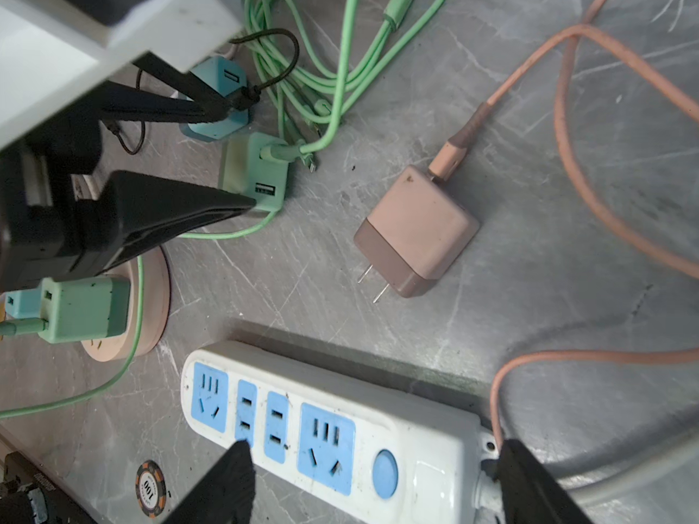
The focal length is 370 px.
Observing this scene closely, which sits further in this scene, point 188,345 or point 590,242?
point 188,345

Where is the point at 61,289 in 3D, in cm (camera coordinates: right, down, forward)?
(-18.6, 1.6, 25.3)

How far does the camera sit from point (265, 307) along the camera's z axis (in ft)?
0.82

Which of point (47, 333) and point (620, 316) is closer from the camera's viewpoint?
point (620, 316)

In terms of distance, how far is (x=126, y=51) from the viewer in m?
0.10

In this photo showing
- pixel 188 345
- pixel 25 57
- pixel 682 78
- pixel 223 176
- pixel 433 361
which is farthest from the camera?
pixel 188 345

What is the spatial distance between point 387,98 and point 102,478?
1.336ft

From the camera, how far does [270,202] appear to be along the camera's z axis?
0.23 meters

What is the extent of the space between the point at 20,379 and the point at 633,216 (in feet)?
2.10

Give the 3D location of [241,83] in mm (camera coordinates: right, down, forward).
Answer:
(-73, -116, 255)

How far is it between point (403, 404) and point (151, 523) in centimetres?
27.5

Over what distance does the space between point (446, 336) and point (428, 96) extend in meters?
0.12

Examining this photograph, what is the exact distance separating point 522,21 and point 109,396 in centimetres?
42.5

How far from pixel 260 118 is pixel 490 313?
19.2 centimetres

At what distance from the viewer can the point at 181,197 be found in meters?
0.16

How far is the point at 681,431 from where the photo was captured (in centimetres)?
12.9

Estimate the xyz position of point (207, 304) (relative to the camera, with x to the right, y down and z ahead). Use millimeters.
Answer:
(-105, 29, 284)

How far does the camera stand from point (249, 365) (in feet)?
0.72

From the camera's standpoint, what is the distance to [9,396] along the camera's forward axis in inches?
19.89

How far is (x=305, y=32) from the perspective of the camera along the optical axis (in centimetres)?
21.9

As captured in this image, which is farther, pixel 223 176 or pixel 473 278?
pixel 223 176

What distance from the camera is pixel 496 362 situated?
167 mm

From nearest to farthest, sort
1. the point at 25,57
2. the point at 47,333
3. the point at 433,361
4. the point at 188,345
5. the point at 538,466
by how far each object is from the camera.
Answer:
the point at 538,466 < the point at 25,57 < the point at 433,361 < the point at 47,333 < the point at 188,345
